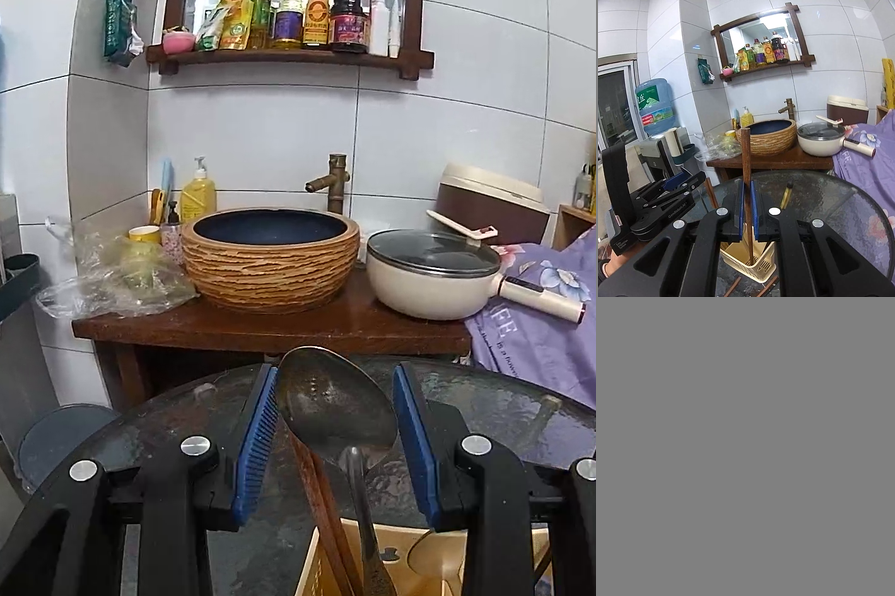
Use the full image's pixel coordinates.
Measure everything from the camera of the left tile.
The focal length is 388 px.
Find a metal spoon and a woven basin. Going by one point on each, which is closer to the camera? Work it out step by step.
Metal spoon: at (339, 410), depth ≈ 11.9 cm
Woven basin: at (270, 259), depth ≈ 66.4 cm
Compare the depths: 11.9 < 66.4
Answer: metal spoon
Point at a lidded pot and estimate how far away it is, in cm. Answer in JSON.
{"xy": [434, 278], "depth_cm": 68.1}
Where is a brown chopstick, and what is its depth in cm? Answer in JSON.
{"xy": [324, 505], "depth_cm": 16.5}
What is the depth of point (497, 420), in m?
0.479
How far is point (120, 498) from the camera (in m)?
0.062
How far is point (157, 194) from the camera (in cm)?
96.3
